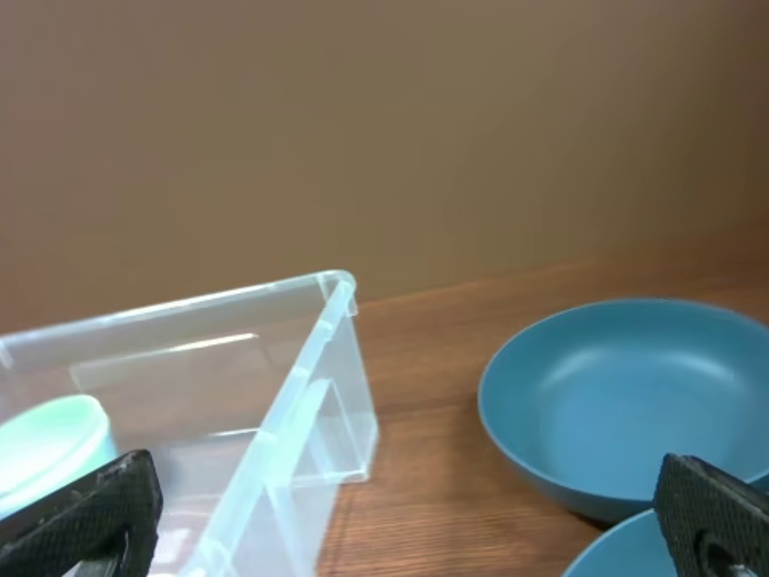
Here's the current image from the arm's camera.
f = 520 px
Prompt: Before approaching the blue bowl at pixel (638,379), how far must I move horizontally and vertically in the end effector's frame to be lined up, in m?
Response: 0.165 metres right; 0.159 metres down

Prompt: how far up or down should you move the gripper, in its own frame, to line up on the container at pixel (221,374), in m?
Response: 0.179 metres down

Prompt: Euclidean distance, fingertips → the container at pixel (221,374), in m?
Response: 0.387 metres

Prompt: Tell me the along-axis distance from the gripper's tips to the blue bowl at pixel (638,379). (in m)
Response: 0.263 metres

